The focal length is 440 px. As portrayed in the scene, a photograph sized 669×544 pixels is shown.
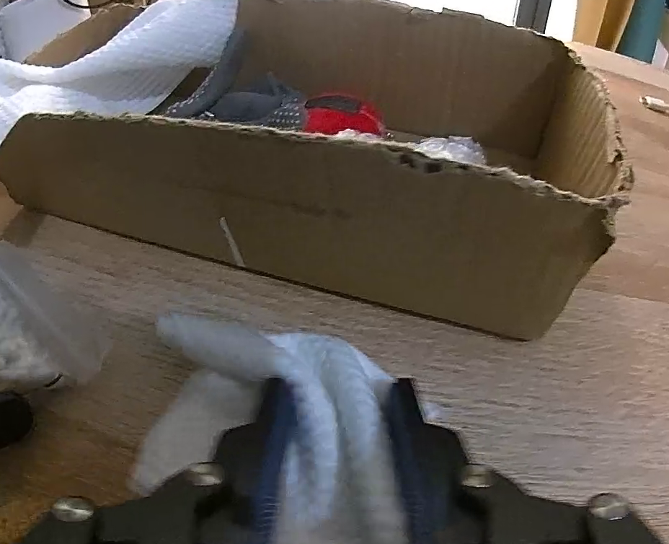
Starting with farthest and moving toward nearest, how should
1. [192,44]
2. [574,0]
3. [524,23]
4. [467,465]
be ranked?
[524,23], [574,0], [192,44], [467,465]

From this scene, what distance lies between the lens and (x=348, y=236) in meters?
0.126

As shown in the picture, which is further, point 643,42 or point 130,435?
point 643,42

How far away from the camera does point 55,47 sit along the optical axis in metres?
0.186

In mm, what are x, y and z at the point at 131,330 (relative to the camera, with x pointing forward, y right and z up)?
(149, -74, -21)

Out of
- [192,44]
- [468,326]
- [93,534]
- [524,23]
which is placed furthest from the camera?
[524,23]

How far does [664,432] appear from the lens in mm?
116

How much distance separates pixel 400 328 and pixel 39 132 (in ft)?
0.484

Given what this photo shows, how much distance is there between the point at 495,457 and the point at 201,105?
186 millimetres

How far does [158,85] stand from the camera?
0.211 meters

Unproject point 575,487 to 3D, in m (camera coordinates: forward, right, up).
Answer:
(0.109, 0.073, -0.065)

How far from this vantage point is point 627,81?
310 millimetres

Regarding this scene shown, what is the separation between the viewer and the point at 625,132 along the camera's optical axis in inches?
9.64

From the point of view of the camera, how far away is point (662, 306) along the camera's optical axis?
0.151 meters

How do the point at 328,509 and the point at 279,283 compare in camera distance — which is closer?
the point at 328,509

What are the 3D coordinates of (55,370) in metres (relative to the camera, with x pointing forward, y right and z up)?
(0.118, -0.088, -0.031)

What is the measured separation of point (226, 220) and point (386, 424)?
8.0cm

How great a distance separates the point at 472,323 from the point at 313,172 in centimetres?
7.6

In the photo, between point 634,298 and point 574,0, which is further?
point 574,0

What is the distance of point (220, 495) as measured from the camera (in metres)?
0.075

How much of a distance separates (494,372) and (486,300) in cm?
2.6

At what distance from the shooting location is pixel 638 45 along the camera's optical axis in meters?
0.745

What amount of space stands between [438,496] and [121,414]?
0.336 ft
